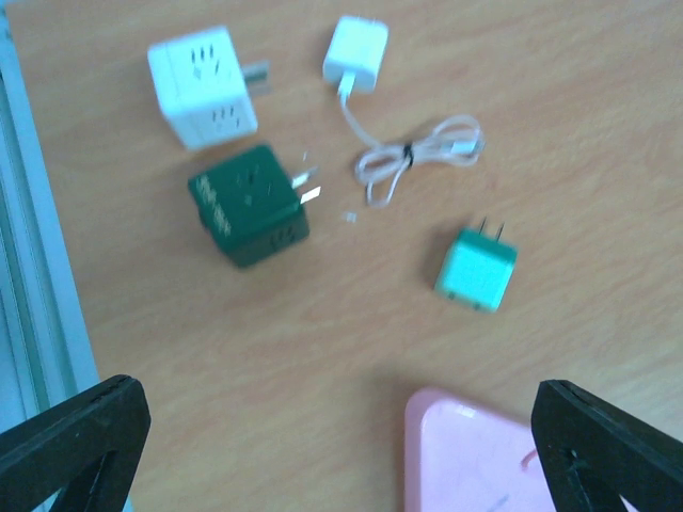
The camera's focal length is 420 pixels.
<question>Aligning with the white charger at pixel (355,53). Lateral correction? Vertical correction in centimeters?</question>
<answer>Right by 0.8 cm; up by 7.0 cm</answer>
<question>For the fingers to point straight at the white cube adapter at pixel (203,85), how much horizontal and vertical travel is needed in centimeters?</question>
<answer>Left by 9.3 cm; up by 5.2 cm</answer>
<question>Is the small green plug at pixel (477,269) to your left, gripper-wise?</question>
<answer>No</answer>
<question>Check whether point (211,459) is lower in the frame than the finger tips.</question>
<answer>Yes</answer>
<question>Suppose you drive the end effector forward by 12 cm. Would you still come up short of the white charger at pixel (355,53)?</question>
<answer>Yes</answer>
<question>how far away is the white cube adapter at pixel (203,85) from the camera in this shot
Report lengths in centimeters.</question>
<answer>27.2 cm</answer>
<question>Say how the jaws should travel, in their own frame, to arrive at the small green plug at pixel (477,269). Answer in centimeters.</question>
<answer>Right by 8.6 cm; down by 5.4 cm; forward by 16.6 cm</answer>
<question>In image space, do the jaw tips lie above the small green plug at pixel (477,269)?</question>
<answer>No</answer>
